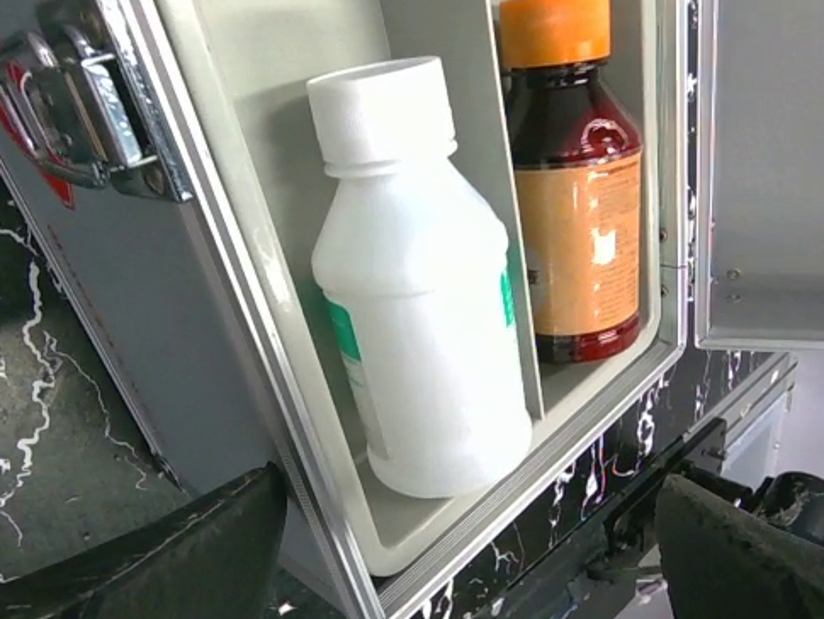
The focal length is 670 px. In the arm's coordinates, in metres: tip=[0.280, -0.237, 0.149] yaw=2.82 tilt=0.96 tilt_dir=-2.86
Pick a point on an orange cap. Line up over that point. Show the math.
Orange cap: pixel (559, 28)
Going straight down, the gripper lands at: (389, 448)
Offset right in the image ≈ 0.062 m
Offset up in the image ≈ 0.096 m
Image right, in the arm's axes = (cos(yaw), sin(yaw)) = (cos(2.82), sin(2.82)) = (-0.949, 0.316)
Image up, in the arm's axes = (-sin(yaw), cos(yaw)) = (-0.316, -0.949)
Move = offset right × image right + offset up × image up = 0.062 × (-0.949, 0.316) + 0.096 × (-0.316, -0.949) = (-0.089, -0.072) m
New position = tip + move = (0.280, -0.237) + (-0.089, -0.072) = (0.191, -0.309) m
Length of the move = √((-0.089)² + (-0.072)²) = 0.114 m
Already lined up (within 0.02 m)? 0.114 ≥ 0.02, so no
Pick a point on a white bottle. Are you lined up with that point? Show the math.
White bottle: pixel (408, 257)
Going straight down, the gripper lands at: (389, 448)
Offset right in the image ≈ 0.001 m
Offset up in the image ≈ 0.048 m
Image right, in the arm's axes = (cos(yaw), sin(yaw)) = (cos(2.82), sin(2.82)) = (-0.949, 0.316)
Image up, in the arm's axes = (-sin(yaw), cos(yaw)) = (-0.316, -0.949)
Move = offset right × image right + offset up × image up = 0.001 × (-0.949, 0.316) + 0.048 × (-0.316, -0.949) = (-0.016, -0.045) m
New position = tip + move = (0.280, -0.237) + (-0.016, -0.045) = (0.264, -0.282) m
Length of the move = √((-0.016)² + (-0.045)²) = 0.048 m
Lined up (within 0.02 m)? 0.048 ≥ 0.02, so no
